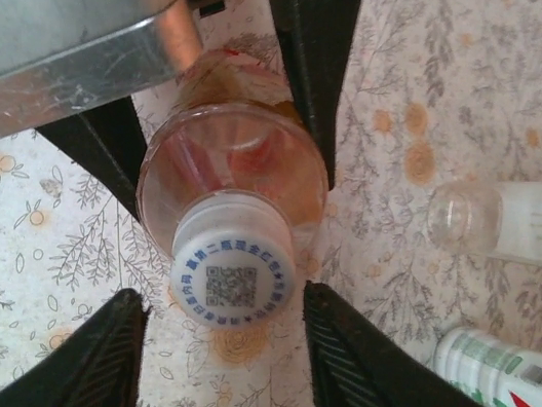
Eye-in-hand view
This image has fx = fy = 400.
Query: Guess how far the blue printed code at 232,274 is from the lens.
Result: ~9 cm
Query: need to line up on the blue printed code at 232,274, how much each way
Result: 0 cm right and 1 cm up
